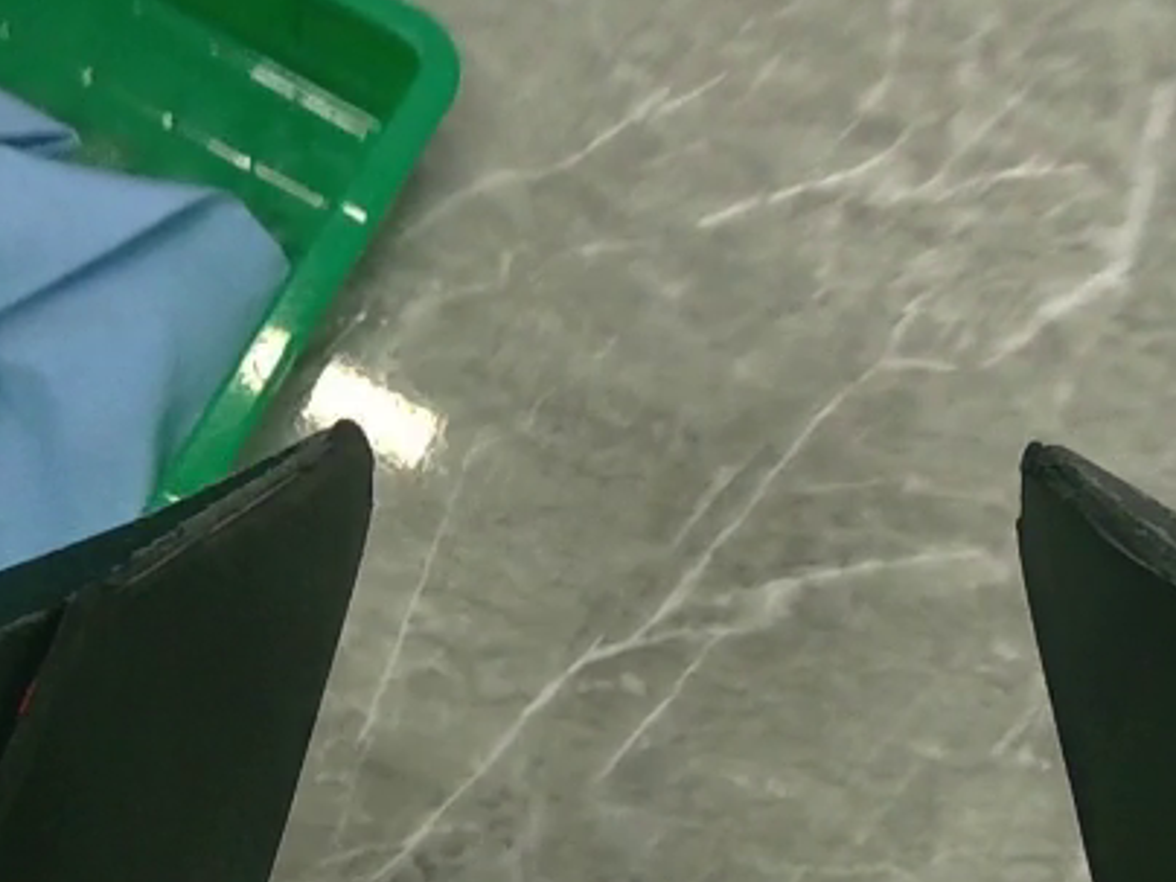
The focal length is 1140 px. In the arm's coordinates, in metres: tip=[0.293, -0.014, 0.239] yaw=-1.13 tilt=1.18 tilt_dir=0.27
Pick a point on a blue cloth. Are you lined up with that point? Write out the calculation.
Blue cloth: at (30, 318)
Going straight down, the gripper lands at: (441, 556)
Offset right in the image ≈ -0.111 m
Offset up in the image ≈ 0.052 m
Image right, in the arm's axes = (cos(yaw), sin(yaw)) = (cos(-1.13), sin(-1.13)) = (0.427, -0.904)
Image up, in the arm's axes = (-sin(yaw), cos(yaw)) = (0.904, 0.427)
Move = offset right × image right + offset up × image up = -0.111 × (0.427, -0.904) + 0.052 × (0.904, 0.427) = (0.000, 0.123) m
New position = tip + move = (0.293, -0.014) + (0.000, 0.123) = (0.293, 0.109) m
Length of the move = √(0.000² + 0.123²) = 0.123 m
Lined up (within 0.02 m)? 0.123 ≥ 0.02, so no
